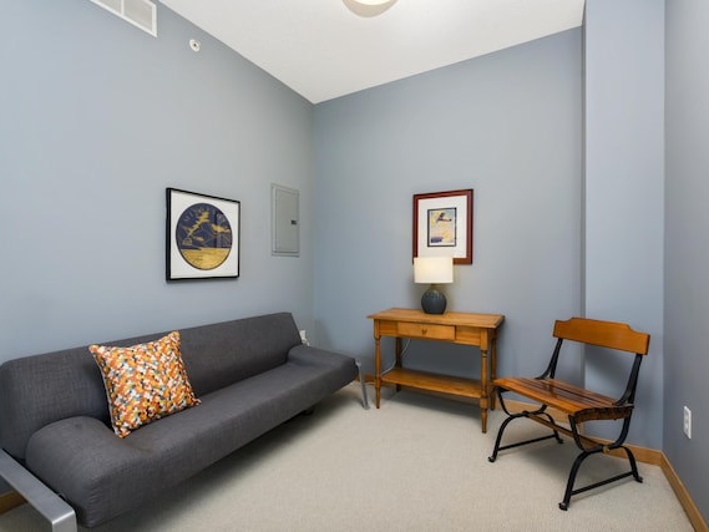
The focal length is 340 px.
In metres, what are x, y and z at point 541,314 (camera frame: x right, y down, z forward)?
(1.42, 0.37, 2.67)

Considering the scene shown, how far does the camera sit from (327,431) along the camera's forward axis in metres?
2.38

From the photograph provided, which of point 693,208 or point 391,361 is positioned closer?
point 693,208

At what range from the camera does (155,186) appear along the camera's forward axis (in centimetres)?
217

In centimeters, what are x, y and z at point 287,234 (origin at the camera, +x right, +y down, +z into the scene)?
(-66, -30, 329)

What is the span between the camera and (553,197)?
2.62 m

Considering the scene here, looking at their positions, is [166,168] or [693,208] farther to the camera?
[166,168]

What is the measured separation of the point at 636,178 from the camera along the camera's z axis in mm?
2069

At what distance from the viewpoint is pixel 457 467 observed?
6.46 feet

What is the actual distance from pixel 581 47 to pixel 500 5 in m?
0.71

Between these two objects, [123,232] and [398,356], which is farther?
[398,356]

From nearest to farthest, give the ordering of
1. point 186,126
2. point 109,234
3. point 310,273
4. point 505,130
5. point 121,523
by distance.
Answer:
1. point 121,523
2. point 109,234
3. point 186,126
4. point 505,130
5. point 310,273

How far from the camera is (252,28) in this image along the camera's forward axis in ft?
8.09

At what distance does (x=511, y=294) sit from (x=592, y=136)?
121cm

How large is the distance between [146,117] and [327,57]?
151 cm

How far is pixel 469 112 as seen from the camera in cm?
291

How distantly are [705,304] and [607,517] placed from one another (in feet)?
3.38

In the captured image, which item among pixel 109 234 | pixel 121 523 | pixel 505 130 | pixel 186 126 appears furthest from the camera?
pixel 505 130

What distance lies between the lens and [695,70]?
1610mm

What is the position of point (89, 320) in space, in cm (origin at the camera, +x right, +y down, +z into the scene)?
(-147, 31, 185)

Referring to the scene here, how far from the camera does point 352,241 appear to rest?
3.45m

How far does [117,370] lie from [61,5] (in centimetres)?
191

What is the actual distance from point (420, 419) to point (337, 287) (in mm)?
1492
